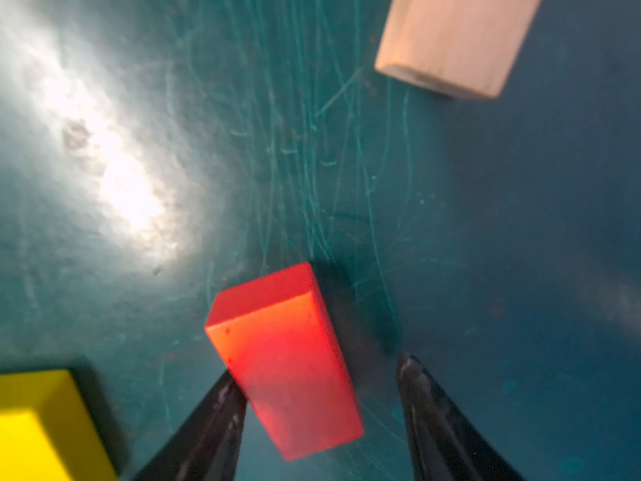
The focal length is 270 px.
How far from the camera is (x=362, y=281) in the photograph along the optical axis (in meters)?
0.09

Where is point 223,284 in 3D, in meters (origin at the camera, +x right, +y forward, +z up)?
(-0.030, 0.083, -0.013)

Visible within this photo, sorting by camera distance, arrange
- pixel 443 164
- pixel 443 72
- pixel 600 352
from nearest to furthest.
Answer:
pixel 443 72 < pixel 443 164 < pixel 600 352

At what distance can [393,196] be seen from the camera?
0.263ft

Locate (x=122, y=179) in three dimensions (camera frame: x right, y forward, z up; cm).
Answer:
(-5.1, 6.8, 1.5)

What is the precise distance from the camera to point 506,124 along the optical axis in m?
0.08

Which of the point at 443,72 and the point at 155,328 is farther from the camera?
the point at 155,328

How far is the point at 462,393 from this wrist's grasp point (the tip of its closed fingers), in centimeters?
6.2

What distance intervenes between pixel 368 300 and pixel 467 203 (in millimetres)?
43

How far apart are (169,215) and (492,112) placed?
0.306ft

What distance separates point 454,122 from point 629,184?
6.8cm

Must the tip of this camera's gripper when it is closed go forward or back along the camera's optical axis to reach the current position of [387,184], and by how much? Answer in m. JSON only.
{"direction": "back", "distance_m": 0.017}

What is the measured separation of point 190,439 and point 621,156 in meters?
0.15

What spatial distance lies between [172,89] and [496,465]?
0.356 feet

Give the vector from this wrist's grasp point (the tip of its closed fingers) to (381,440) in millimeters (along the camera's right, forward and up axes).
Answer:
(24, 27, -34)

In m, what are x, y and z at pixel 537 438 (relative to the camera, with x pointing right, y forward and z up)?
(0.109, 0.139, -0.093)

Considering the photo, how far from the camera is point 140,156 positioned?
0.219 feet

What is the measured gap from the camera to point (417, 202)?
0.08 meters

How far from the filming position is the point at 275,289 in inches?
3.05

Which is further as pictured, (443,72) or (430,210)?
(430,210)

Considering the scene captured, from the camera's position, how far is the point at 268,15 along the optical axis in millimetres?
60

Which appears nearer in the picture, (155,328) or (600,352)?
(155,328)

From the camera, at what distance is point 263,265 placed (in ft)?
0.27

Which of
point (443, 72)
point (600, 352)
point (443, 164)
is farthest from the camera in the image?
point (600, 352)

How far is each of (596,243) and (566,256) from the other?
1.1cm

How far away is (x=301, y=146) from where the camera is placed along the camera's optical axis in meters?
0.07

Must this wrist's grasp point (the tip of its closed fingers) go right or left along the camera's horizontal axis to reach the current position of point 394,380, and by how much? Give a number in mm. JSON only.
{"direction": "right", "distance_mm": 26}
